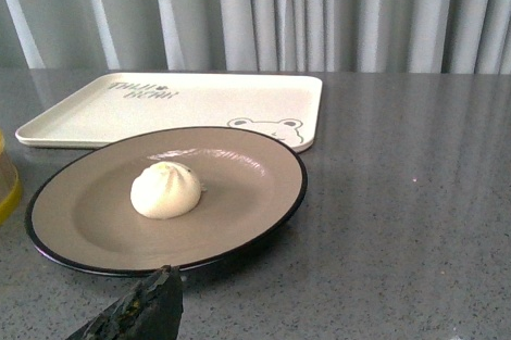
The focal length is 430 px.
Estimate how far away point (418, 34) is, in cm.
77.6
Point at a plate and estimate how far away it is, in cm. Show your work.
Pixel: (85, 225)
Opposite edges: (26, 218), (306, 183)
Size in the image = sqrt((306 - 26)^2 + (218 - 183)^2) = 282 px
Physical size ≈ 21.6 cm
Depth = focal length * physical size / size in the image = 430 * 21.6 / 282 = 32.9 cm
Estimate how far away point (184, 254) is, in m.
0.301
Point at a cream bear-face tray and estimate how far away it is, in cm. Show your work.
Pixel: (123, 105)
Opposite edges: (49, 109), (317, 113)
Size in the image = sqrt((317 - 49)^2 + (113 - 109)^2) = 268 px
Physical size ≈ 37.7 cm
Depth = focal length * physical size / size in the image = 430 * 37.7 / 268 = 60.5 cm
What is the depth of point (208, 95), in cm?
68.4
